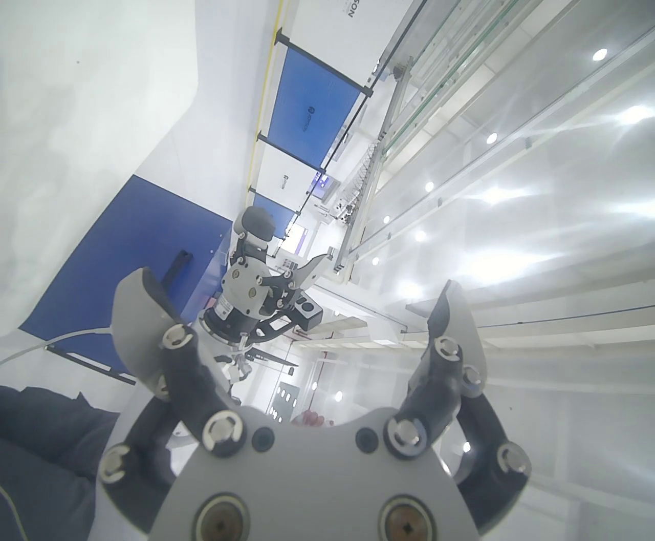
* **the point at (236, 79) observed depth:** 227.4 cm
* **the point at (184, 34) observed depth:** 40.5 cm
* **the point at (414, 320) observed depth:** 662.0 cm
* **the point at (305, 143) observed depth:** 356.9 cm
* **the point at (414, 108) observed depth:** 491.7 cm
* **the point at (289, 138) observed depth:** 358.0 cm
